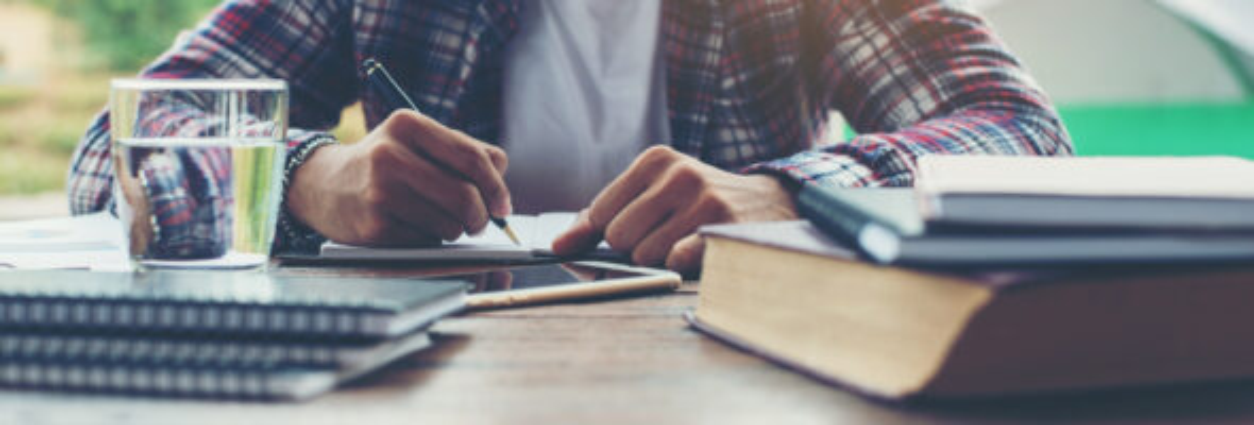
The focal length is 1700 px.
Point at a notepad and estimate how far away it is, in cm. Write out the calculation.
Location: (477, 245)
Edge pixels: (322, 256), (606, 245)
Span in the image = √((606 - 322)² + (256 - 245)²) = 284 px
Real span ≈ 16.2 cm
Depth = focal length · real span / span in the image = 1700 · 16.2 / 284 = 97.0 cm
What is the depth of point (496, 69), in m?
1.295
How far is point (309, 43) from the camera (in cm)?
126.4
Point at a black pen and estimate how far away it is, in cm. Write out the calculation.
Location: (404, 103)
Edge pixels: (364, 60), (519, 245)
Span in the image = √((519 - 364)² + (245 - 60)²) = 241 px
Real span ≈ 14.8 cm
Depth = focal length · real span / span in the image = 1700 · 14.8 / 241 = 104.4 cm
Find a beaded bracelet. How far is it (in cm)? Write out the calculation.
Location: (285, 217)
Edge pixels: (292, 249), (307, 141)
Span in the image = √((307 - 292)² + (249 - 141)²) = 109 px
Real span ≈ 6.6 cm
Depth = focal length · real span / span in the image = 1700 · 6.6 / 109 = 102.9 cm
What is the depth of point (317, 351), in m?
0.625
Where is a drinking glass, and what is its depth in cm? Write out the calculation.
Location: (198, 168)
Edge pixels: (194, 79), (200, 266)
Span in the image = √((200 - 194)² + (266 - 79)²) = 187 px
Real span ≈ 8.9 cm
Depth = focal length · real span / span in the image = 1700 · 8.9 / 187 = 80.9 cm
